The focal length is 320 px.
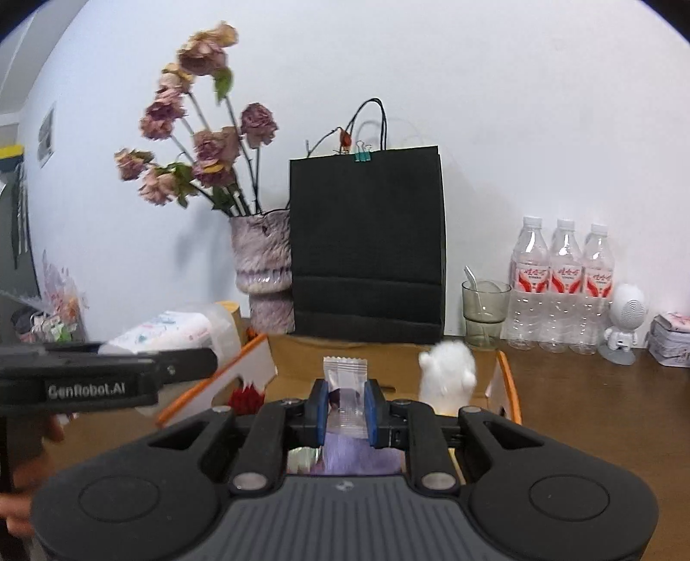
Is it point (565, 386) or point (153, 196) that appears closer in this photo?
point (565, 386)

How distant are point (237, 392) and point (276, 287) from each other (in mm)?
270

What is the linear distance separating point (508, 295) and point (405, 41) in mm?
503

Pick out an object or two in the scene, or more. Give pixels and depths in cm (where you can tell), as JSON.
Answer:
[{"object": "red rose", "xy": [246, 397], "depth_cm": 35.2}, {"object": "orange cardboard box", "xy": [505, 380], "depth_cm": 31.4}, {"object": "counter", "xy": [582, 410], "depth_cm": 33.0}, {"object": "small clear sachet", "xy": [345, 380]}, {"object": "white plush toy", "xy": [449, 371], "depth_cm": 27.1}]

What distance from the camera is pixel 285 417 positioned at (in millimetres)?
91

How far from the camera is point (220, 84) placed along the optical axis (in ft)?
1.10

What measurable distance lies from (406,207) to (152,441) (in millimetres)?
445

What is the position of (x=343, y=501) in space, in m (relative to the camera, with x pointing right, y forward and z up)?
(-0.001, 0.051, -0.034)

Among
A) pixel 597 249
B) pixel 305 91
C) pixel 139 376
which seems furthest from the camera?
pixel 305 91

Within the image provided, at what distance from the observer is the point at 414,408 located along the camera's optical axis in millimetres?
95

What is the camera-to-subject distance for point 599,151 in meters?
0.37

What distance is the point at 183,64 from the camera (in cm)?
29.4

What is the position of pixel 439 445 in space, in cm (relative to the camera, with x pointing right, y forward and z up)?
(2.2, 7.0, -3.2)

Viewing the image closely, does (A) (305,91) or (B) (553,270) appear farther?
(A) (305,91)

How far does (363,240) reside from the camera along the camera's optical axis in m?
0.49

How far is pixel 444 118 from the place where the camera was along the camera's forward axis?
1.547 ft

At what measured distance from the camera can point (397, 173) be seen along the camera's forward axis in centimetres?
43.8

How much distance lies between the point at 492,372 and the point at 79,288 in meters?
1.79
